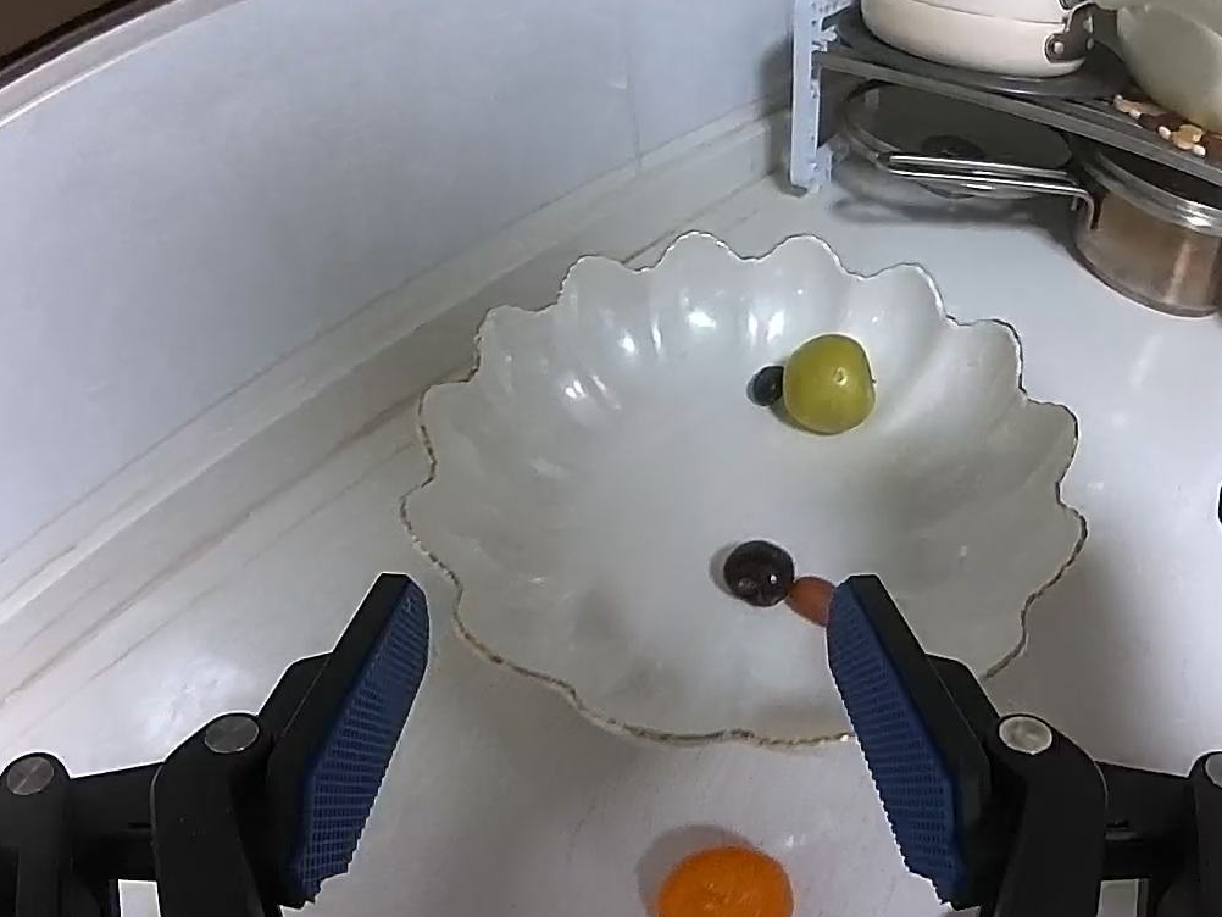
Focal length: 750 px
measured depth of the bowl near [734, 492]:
0.353m
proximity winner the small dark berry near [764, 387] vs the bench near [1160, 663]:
the bench
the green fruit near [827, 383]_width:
0.046m
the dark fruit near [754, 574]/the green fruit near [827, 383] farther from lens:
the green fruit
